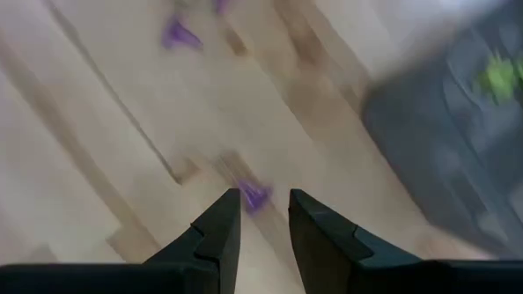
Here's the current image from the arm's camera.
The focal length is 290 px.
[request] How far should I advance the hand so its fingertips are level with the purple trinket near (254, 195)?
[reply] Around 2.8 in
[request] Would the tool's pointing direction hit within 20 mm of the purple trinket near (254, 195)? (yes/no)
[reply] No
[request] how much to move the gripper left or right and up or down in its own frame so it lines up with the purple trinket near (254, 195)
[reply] 0.2 in left / 1.3 in down
